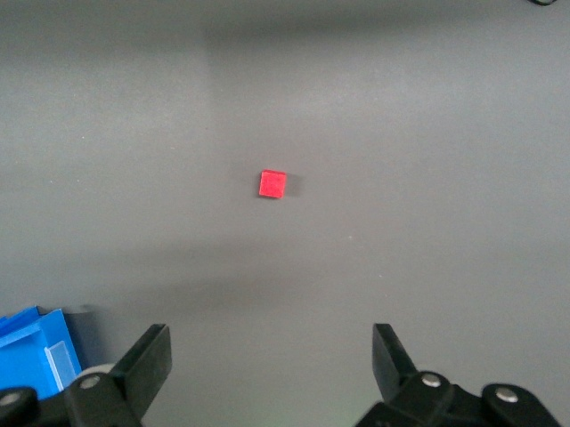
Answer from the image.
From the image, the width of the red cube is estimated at 39 millimeters.
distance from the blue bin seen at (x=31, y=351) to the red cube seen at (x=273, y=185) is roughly 507 millimeters
